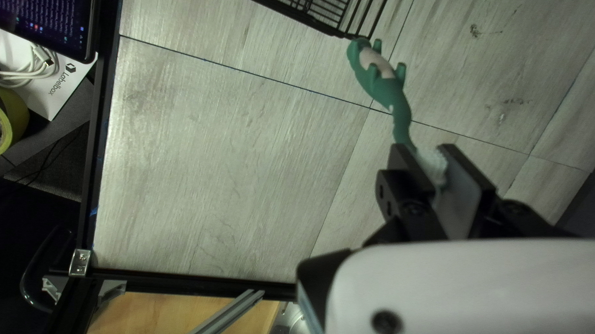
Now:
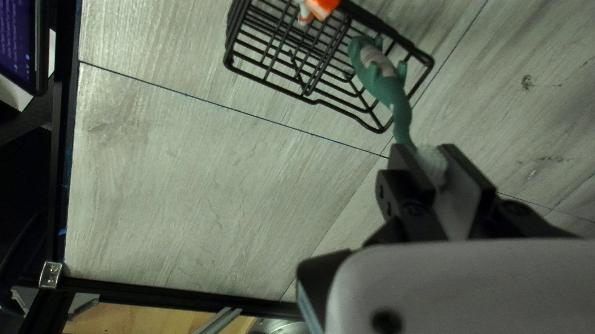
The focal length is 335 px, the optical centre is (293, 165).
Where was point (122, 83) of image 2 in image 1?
[153, 52]
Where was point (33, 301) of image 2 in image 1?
[62, 291]
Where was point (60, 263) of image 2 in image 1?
[89, 251]
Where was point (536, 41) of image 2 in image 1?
out of view
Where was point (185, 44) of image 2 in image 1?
[203, 14]
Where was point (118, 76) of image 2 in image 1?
[150, 46]
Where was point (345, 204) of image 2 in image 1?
[347, 161]
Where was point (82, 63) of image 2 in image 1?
[121, 36]
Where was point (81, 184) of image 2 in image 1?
[114, 155]
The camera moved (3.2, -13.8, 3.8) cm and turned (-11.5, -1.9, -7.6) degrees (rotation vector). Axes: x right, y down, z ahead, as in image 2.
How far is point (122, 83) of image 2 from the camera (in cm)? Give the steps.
Match in image 1: (153, 52)
Lens distortion: small
Without the rotation = (153, 52) rotated by (11.5, 1.9, 7.6) degrees = (175, -46)
Disparity in y = -46 - 83 = -129 px
Pixels from centre = -46 - 165 = -211 px
Depth = (focal length * move down - pixels from centre * move ahead) / disparity = (335 * (-13.8) - (-211) * 3.8) / (-129) = (-4623 - (-801.8)) / (-129) = -3821.2 / (-129) = 29.6 cm
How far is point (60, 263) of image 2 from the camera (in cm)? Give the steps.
Match in image 1: (89, 251)
Lens distortion: small
Without the rotation = (89, 251) rotated by (11.5, 1.9, 7.6) degrees = (103, 156)
Disparity in y = 156 - 263 = -107 px
Pixels from centre = 156 - 165 = -9 px
Depth = (focal length * move down - pixels from centre * move ahead) / disparity = (335 * (-13.8) - (-9) * 3.8) / (-107) = (-4623 - (-34.2)) / (-107) = -4588.8 / (-107) = 42.9 cm
